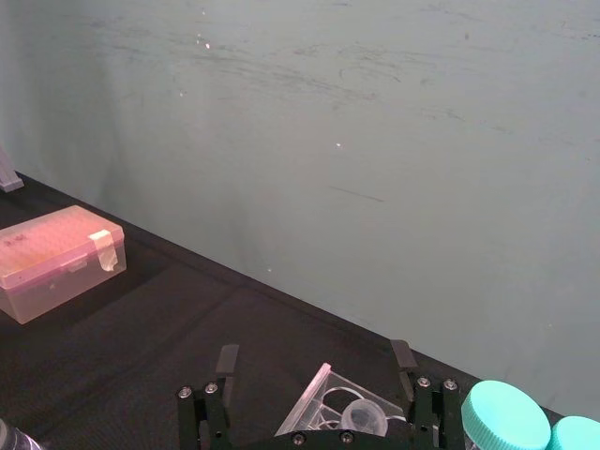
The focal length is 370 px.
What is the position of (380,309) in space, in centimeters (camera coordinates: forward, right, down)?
(78.7, 17.3, 18.0)

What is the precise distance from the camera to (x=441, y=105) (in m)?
0.563

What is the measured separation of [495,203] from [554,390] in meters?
0.387

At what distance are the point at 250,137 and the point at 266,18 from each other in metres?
0.220

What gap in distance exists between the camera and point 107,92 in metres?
0.899

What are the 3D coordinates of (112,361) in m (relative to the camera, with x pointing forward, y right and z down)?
(0.316, -0.161, 0.118)

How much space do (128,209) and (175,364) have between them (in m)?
0.839

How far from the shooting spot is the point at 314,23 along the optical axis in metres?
0.609

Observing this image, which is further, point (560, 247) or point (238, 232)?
point (238, 232)

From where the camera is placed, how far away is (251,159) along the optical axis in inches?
30.67

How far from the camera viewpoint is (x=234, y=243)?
908 mm

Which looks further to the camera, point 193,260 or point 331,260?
point 331,260

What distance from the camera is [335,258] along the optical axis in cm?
78.4

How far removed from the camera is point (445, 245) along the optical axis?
2.147ft

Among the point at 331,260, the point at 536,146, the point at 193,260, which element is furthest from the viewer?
the point at 331,260

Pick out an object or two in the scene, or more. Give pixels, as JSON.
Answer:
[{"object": "test tube", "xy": [365, 414]}]

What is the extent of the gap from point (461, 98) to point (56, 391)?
1.957ft

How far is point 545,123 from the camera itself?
0.505 metres
